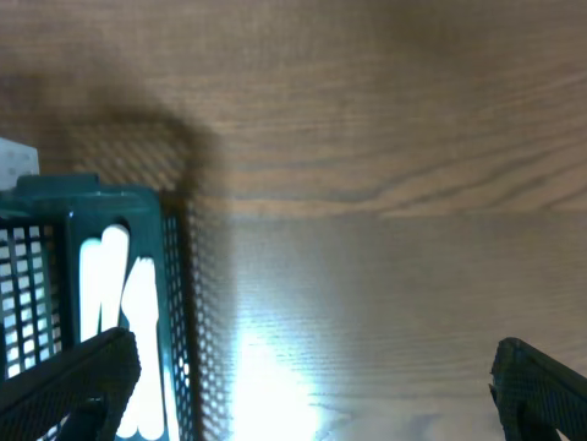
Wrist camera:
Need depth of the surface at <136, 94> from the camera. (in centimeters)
35.2 cm
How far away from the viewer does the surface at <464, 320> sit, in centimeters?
34.9 cm
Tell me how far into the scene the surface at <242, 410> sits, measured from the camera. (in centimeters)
36.2 cm
